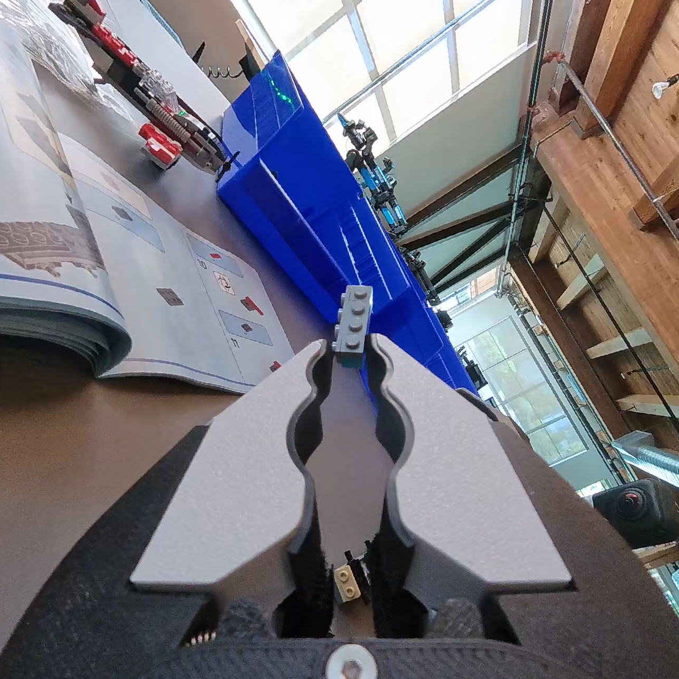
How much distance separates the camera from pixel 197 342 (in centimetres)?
22.2

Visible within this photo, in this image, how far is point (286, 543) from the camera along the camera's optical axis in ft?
0.218

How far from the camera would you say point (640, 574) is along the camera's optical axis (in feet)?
0.196

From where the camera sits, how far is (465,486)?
0.251 ft

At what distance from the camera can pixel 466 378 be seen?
646 millimetres

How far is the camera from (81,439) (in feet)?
0.451

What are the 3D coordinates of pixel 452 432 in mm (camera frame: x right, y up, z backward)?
(25, -21, -90)

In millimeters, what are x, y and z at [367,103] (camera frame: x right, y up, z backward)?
(258, 2022, -3997)

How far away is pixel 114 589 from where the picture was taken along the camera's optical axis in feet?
0.196

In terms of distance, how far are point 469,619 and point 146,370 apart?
0.502ft

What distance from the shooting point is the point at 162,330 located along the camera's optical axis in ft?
0.639

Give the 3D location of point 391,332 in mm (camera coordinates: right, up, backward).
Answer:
(63, 3, -509)

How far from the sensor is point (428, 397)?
10.2cm

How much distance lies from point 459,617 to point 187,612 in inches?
1.51
